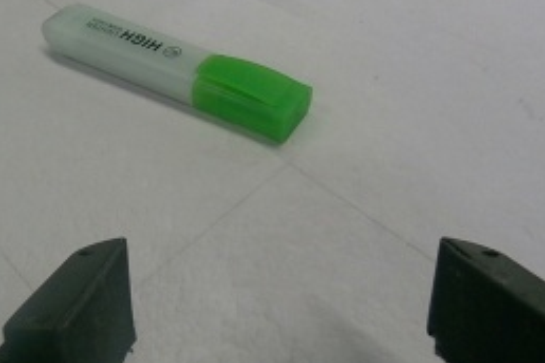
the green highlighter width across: 2.2 cm
